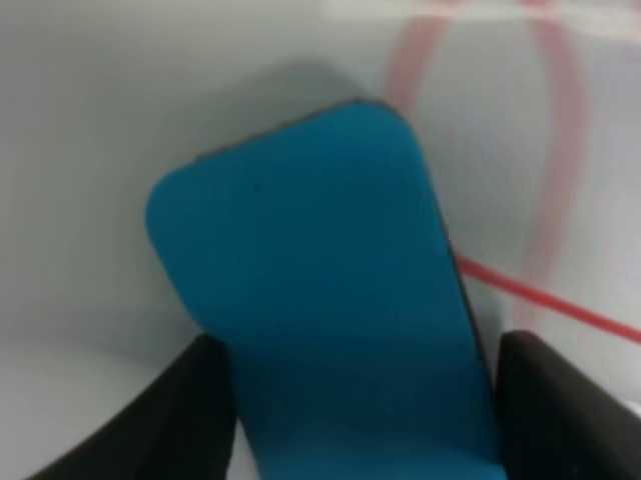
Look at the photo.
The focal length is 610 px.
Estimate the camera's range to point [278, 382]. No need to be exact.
About 4 inches from the camera.
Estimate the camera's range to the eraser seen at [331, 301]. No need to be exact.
About 4 inches from the camera.
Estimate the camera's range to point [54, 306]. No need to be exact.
About 5 inches from the camera.
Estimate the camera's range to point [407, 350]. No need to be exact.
About 4 inches from the camera.
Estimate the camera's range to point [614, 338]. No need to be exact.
About 5 inches from the camera.
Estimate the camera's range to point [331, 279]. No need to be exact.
About 4 inches from the camera.
